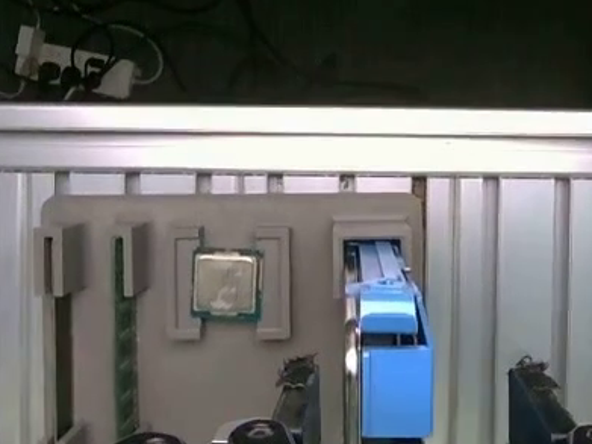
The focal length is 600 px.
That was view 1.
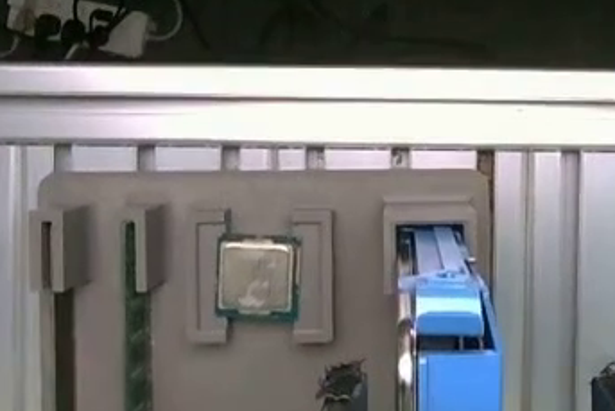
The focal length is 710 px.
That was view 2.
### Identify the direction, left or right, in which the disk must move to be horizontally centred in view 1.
left

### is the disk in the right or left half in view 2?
right

